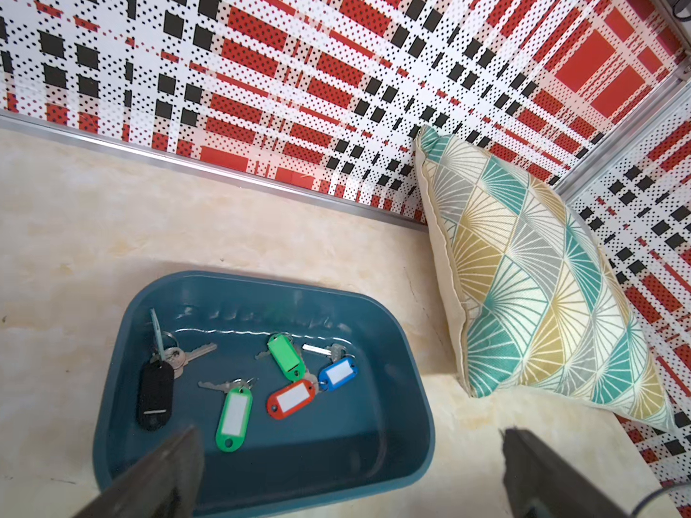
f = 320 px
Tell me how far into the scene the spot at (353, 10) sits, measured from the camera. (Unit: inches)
approx. 15.9 inches
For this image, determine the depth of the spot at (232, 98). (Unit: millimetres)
approx. 451 millimetres
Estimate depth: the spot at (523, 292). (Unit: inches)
approx. 14.3 inches
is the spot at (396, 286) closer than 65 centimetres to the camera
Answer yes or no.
yes
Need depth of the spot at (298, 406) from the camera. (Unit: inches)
approx. 11.8 inches
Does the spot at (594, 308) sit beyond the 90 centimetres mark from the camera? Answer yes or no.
no
